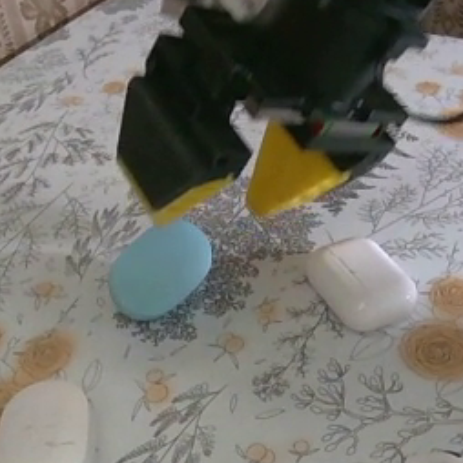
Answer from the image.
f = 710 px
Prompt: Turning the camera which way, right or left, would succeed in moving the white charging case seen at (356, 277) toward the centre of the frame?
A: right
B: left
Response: A

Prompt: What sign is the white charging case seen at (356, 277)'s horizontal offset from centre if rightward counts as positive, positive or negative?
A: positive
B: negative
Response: A

